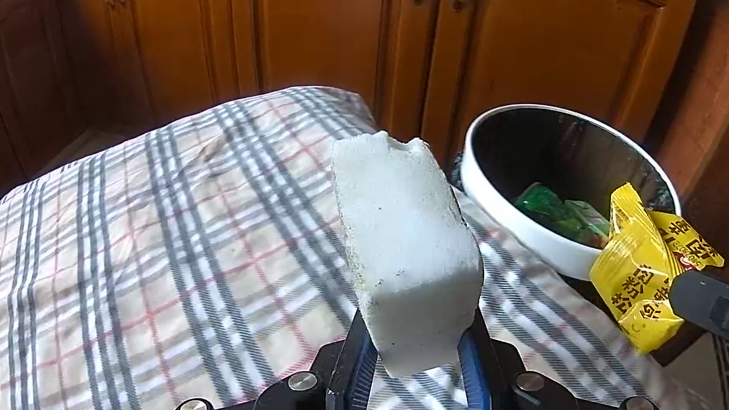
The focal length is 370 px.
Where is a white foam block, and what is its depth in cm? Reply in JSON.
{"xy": [413, 257], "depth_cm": 7.5}
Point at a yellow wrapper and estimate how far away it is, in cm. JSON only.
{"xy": [649, 249], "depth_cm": 12.8}
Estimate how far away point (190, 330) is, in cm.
17.5
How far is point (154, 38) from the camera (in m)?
0.722
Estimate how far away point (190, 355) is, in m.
0.165
